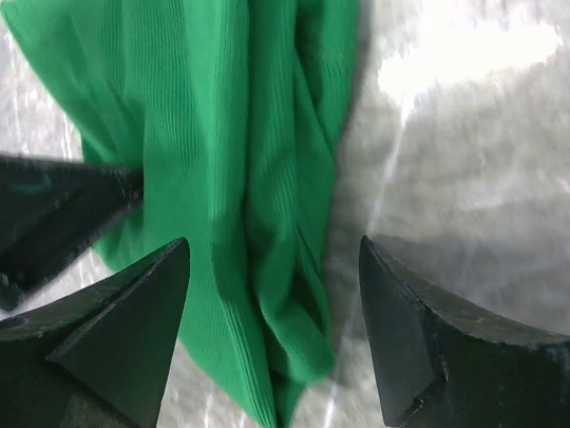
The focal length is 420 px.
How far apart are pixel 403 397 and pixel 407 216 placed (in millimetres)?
61

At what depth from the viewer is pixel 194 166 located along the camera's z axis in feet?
0.550

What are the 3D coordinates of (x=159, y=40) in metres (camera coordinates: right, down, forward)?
(-0.050, -0.069, 0.163)

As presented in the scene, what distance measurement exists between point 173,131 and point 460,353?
14.0cm

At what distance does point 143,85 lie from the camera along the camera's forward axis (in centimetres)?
17.2

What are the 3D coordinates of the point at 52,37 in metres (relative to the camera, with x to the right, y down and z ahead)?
(-0.115, -0.087, 0.201)

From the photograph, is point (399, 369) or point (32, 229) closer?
point (399, 369)

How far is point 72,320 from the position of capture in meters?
0.077

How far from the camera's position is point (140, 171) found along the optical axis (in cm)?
20.6

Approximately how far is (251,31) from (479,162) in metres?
0.078

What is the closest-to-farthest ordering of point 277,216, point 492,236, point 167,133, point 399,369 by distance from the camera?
point 399,369 < point 492,236 < point 277,216 < point 167,133

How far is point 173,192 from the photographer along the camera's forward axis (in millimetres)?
179

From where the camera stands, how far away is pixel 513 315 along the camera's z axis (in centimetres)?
12.1

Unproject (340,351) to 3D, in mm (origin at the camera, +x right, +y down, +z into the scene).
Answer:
(23, 57, 174)

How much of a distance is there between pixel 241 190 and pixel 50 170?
102 millimetres

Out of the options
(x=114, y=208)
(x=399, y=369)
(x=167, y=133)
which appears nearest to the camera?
(x=399, y=369)

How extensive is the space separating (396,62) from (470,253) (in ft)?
0.205

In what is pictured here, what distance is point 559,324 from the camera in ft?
0.369

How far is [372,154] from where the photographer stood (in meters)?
0.141

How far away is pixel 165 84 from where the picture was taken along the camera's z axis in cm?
16.6

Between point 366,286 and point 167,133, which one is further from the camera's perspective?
point 167,133

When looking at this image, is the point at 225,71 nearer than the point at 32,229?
Yes

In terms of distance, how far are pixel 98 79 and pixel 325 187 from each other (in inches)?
4.93
